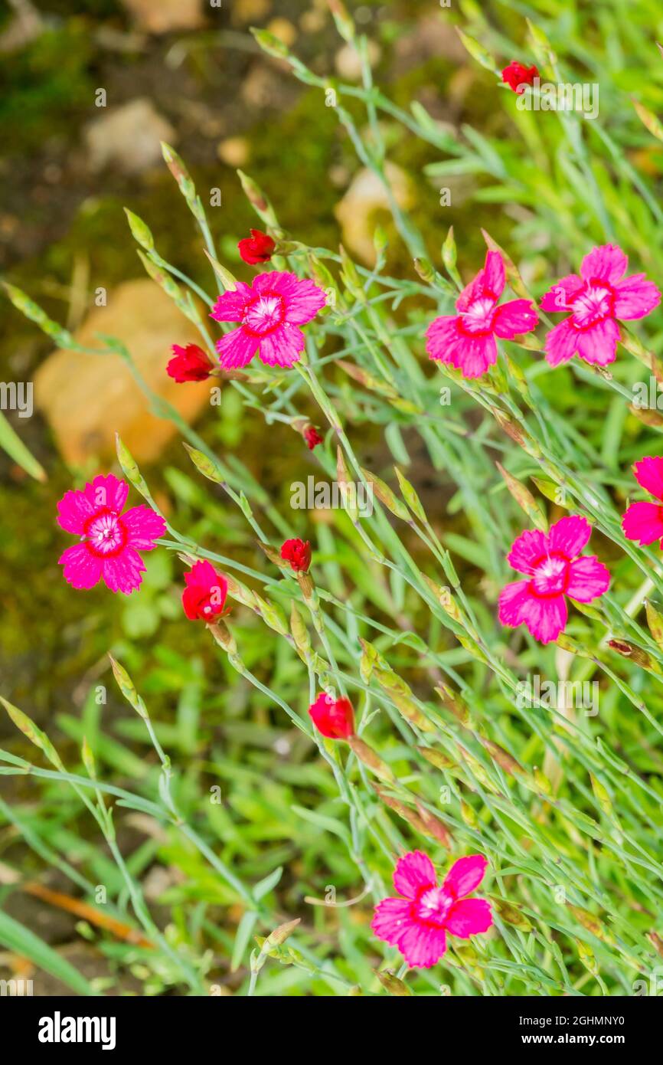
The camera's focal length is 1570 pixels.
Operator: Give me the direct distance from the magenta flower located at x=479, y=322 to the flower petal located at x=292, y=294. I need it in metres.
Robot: Roughly 0.027m.
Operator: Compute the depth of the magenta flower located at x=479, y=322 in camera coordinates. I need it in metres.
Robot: 0.214m from the camera.
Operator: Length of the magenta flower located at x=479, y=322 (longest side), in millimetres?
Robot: I'd say 15mm.
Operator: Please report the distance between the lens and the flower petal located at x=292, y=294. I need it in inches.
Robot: 8.6in, roughly.
